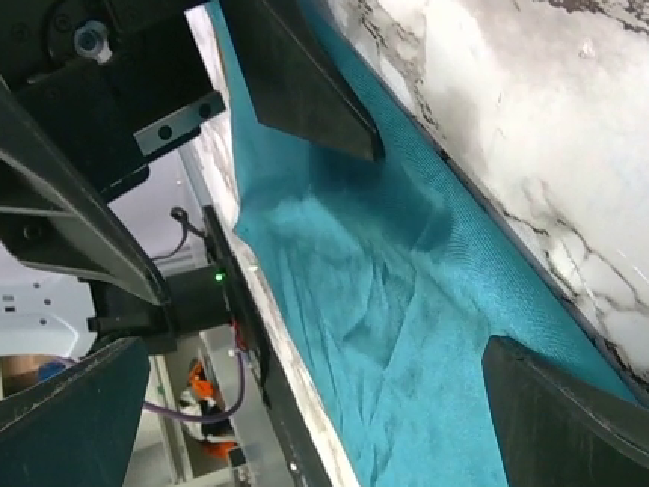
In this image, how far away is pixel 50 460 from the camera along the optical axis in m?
0.098

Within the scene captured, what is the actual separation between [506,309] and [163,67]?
0.172m

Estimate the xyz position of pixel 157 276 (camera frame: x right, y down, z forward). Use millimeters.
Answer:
(-47, 9, 166)

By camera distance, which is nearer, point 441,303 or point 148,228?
point 441,303

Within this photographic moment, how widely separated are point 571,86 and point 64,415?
11.3 cm

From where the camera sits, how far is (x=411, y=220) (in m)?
0.191

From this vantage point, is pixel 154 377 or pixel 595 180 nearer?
pixel 595 180

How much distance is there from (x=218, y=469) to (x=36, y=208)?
2.248 m

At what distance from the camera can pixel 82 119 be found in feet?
0.716

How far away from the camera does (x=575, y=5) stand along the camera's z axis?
11.1cm

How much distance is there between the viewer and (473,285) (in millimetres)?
158

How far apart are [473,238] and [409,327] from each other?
2.70 inches

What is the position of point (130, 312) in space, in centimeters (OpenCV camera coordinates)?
(-17.7, 6.4, 54.3)

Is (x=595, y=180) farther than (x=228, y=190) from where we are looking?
No

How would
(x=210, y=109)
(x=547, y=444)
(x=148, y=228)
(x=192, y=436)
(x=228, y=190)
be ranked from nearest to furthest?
(x=547, y=444) → (x=210, y=109) → (x=228, y=190) → (x=148, y=228) → (x=192, y=436)

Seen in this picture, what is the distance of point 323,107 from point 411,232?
56mm

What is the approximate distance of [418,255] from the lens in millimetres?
188

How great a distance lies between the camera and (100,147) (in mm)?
225

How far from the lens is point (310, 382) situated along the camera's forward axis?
39.8cm

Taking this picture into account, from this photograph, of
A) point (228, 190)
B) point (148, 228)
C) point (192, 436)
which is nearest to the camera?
point (228, 190)

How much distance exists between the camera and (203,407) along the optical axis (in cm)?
230.1

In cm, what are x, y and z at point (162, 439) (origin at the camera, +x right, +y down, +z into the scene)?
(-64.5, 78.1, 233.1)
